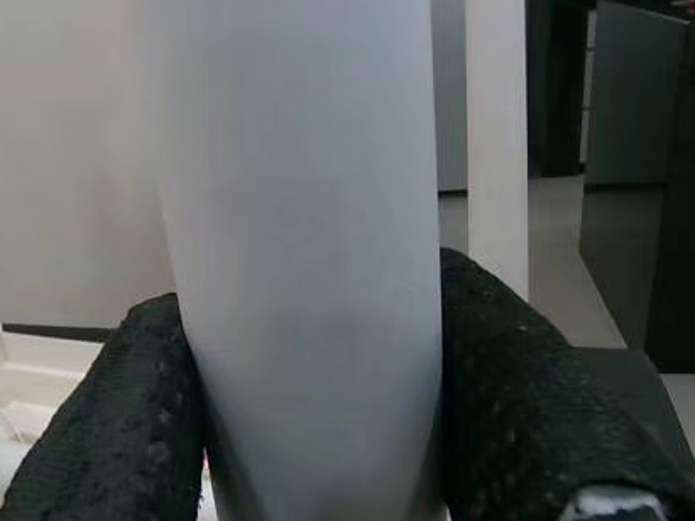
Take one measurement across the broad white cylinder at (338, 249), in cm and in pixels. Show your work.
True span ≈ 2.9 cm
Endpoints: (171, 256), (436, 245)
Span in pixels = √((436 - 171)² + (256 - 245)²) = 265 px
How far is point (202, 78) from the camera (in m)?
0.065
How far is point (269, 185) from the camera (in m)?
0.066
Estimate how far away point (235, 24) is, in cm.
6.2
